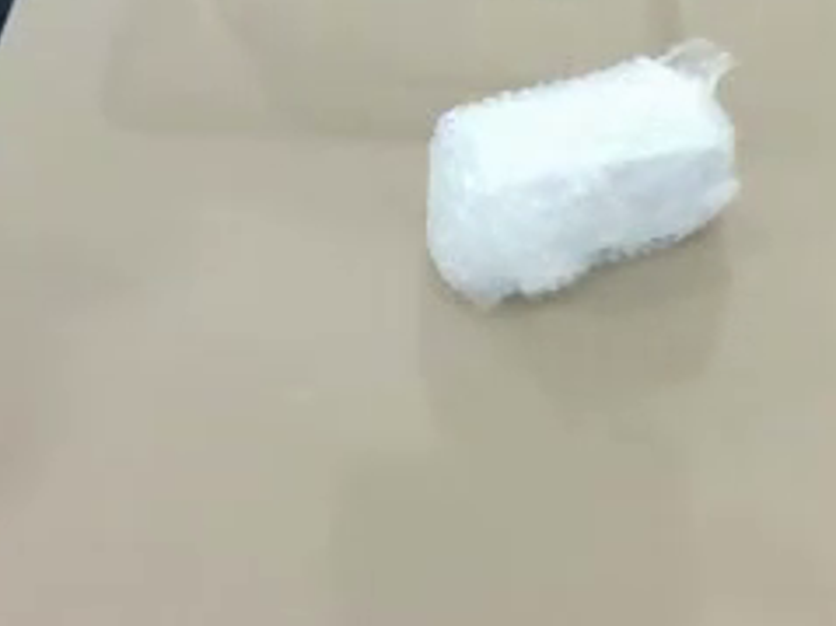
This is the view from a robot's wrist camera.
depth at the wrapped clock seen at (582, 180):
22.5 in
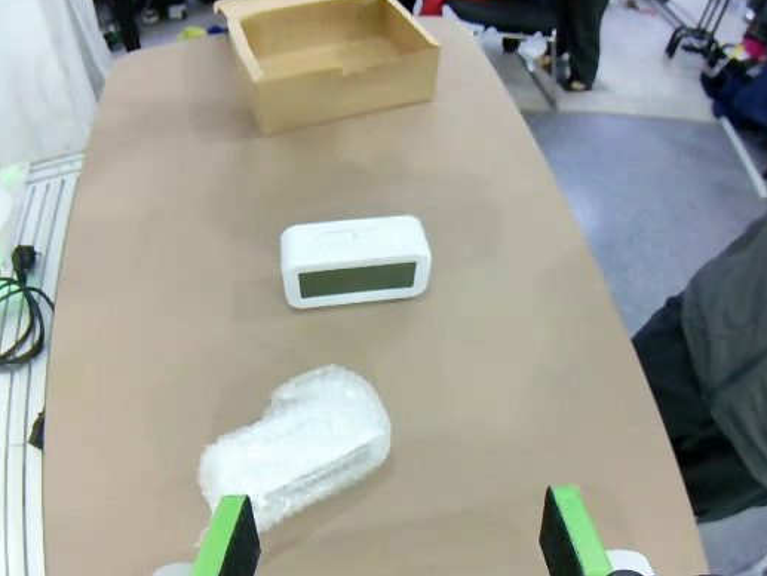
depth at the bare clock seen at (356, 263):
18.6 in
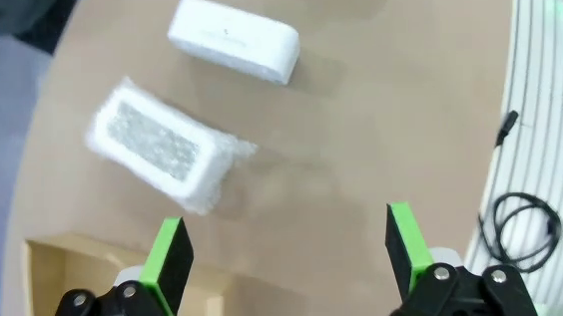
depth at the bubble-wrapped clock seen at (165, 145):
14.1 in
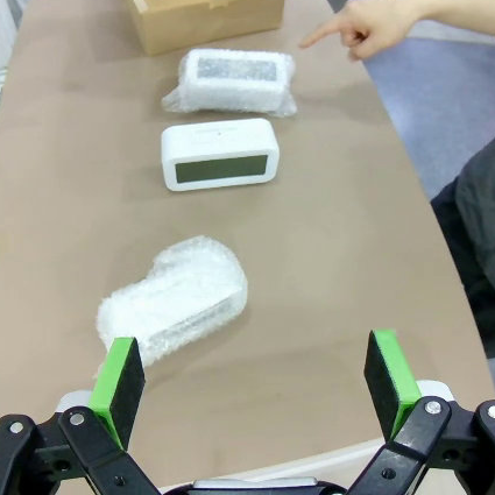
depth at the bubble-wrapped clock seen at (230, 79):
21.4 in
